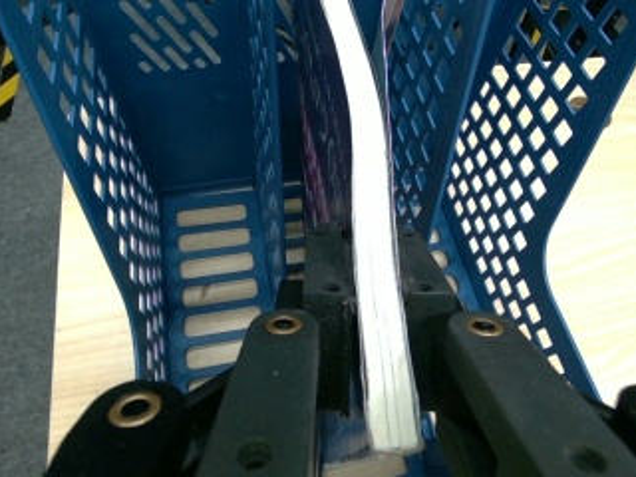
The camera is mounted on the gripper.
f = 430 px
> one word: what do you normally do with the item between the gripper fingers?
Reading
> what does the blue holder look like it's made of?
molded plastic
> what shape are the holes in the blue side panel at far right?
diamond shaped
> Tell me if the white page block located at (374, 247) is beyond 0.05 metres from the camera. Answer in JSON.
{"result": true}
